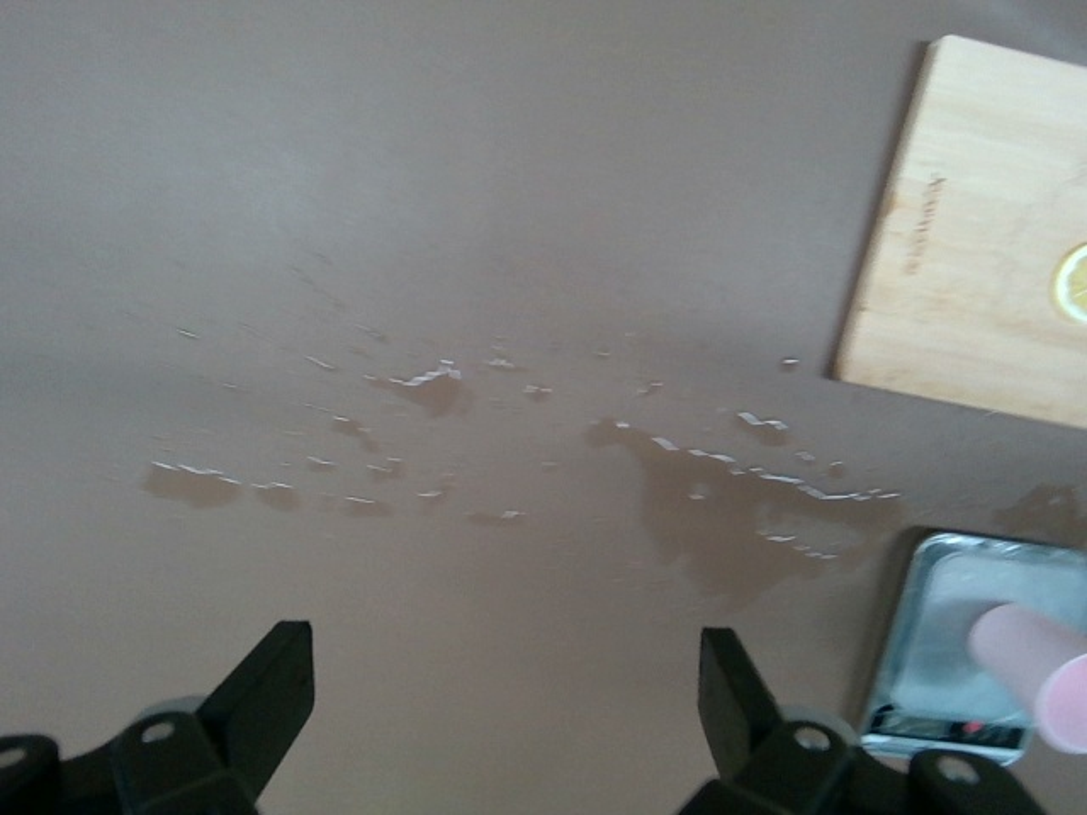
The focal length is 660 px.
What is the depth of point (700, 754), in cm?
57.5
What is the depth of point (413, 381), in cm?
48.7
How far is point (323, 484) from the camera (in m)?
0.503
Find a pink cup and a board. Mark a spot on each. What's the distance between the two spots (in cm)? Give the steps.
Pink cup: pixel (1036, 654), depth ≈ 45.0 cm
Board: pixel (963, 318), depth ≈ 48.0 cm
Offset in the image plane ≈ 23.8 cm
Depth offset = 48.0 - 45.0 = 3.0 cm
Total distance = √(offset in the image plane² + depth offset²) = √(23.8² + 3.0²) = 24.0 cm
